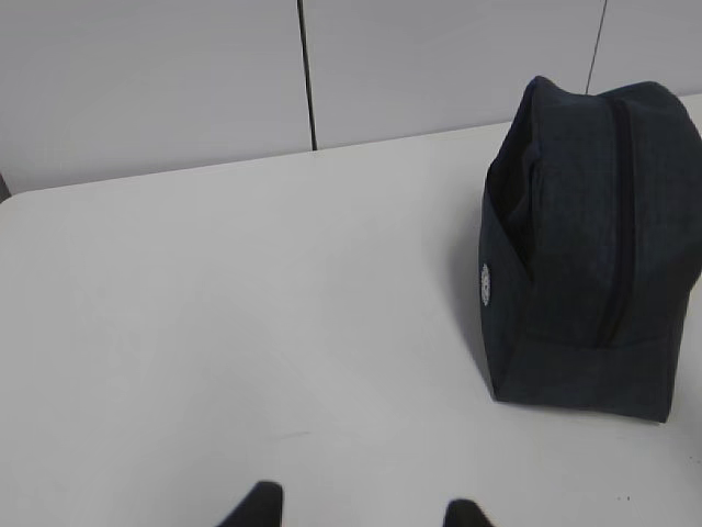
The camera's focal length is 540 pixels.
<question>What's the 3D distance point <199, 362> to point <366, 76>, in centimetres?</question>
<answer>39.0 cm</answer>
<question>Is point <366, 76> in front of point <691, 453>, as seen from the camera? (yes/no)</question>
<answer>no</answer>
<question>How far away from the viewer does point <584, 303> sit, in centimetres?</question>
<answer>33.3 cm</answer>
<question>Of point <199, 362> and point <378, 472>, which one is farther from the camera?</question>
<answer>point <199, 362></answer>
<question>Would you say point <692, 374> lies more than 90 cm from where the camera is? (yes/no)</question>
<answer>no</answer>
